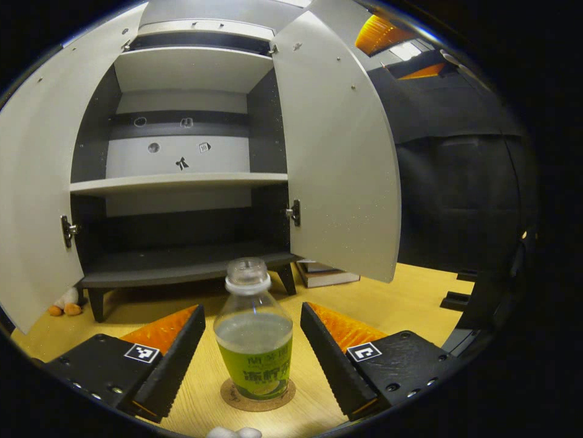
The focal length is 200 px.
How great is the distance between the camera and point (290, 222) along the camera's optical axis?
1.435 feet

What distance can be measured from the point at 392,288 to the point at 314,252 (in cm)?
28.4

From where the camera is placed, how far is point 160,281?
0.27m

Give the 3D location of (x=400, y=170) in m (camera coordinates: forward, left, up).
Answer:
(1.058, -0.703, 0.337)

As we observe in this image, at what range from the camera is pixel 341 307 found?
39.0 centimetres

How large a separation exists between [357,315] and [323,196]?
29.0 cm

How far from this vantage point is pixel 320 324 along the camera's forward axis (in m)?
0.11

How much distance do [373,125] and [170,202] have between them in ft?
1.83

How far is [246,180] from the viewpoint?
367 millimetres

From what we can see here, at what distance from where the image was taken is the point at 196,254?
43.0 cm

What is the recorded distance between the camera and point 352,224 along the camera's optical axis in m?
0.30

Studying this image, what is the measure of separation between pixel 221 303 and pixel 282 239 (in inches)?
9.18

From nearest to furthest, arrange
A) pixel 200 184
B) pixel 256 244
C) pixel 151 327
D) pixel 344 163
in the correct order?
pixel 151 327
pixel 344 163
pixel 200 184
pixel 256 244

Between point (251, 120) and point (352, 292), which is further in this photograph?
point (251, 120)

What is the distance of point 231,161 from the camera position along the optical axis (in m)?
0.61

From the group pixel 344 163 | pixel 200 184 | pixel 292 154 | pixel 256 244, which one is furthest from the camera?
pixel 256 244

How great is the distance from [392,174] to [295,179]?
8.78 inches

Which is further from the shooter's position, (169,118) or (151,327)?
(169,118)

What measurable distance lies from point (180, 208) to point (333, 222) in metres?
0.45

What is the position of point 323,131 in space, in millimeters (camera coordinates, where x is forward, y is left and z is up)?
(321, -66, 180)

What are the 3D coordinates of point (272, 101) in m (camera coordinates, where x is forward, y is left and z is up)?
(0.455, 0.033, 0.376)

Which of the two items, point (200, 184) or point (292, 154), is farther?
point (292, 154)

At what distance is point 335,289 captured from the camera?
48.2 cm
